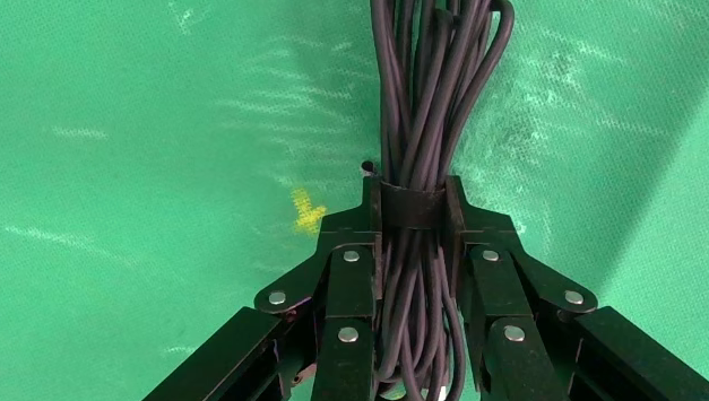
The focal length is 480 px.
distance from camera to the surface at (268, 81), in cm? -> Approximately 16.1 centimeters
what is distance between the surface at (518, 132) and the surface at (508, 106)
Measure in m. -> Approximately 0.010 meters
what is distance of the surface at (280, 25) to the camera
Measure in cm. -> Approximately 15.5 centimeters
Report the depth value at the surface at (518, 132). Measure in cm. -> Approximately 16.3 centimeters
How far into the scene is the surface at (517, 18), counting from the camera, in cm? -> Approximately 15.1 centimeters
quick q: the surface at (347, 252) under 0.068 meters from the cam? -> Nope
